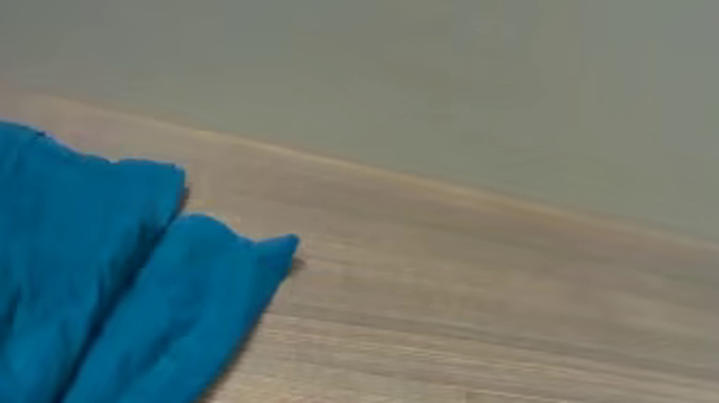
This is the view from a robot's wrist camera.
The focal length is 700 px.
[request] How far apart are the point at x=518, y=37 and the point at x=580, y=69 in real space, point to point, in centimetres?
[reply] About 6.1 centimetres
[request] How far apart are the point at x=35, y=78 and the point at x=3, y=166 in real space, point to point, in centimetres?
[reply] About 18.4 centimetres
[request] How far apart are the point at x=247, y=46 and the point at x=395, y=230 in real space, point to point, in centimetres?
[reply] About 19.7 centimetres
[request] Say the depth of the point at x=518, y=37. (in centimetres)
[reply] About 56.8 centimetres
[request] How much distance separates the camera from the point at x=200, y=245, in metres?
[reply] About 0.442 metres
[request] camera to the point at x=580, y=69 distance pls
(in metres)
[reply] About 0.577 metres
